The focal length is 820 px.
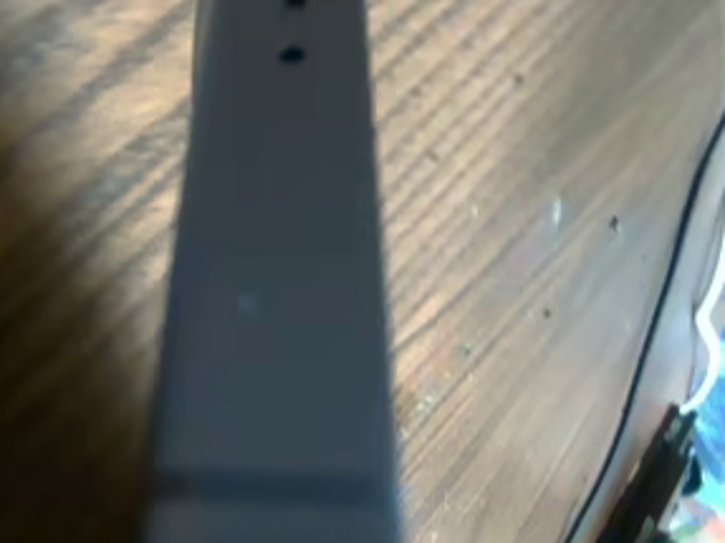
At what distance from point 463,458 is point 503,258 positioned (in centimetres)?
6.6

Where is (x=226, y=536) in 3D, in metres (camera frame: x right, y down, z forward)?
(-0.009, 0.017, 0.050)

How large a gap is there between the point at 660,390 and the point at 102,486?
530 millimetres

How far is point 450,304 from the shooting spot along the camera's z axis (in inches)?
8.13

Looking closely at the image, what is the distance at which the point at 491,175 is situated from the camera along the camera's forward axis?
20.4 centimetres

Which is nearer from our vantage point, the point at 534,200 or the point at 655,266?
the point at 534,200

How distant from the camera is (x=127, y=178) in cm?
10.0

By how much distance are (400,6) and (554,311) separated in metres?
0.169

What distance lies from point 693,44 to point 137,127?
0.965 ft

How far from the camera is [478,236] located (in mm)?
210

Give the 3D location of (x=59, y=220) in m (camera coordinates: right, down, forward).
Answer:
(-0.035, -0.006, 0.092)

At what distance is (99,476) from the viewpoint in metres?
0.110

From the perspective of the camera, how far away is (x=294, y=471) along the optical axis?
0.053 meters

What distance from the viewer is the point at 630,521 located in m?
0.582

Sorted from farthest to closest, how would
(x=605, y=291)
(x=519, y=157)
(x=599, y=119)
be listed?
(x=605, y=291), (x=599, y=119), (x=519, y=157)

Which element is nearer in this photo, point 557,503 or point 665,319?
point 557,503

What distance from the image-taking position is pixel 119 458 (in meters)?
0.112

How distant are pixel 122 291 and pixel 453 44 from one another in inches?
3.59

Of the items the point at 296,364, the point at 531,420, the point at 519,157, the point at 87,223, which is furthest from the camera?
the point at 531,420

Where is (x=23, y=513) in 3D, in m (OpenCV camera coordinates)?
(-0.044, 0.031, 0.099)

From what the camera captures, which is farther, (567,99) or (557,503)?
(557,503)

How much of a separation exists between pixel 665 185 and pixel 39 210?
0.337m

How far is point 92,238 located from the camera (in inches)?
3.83
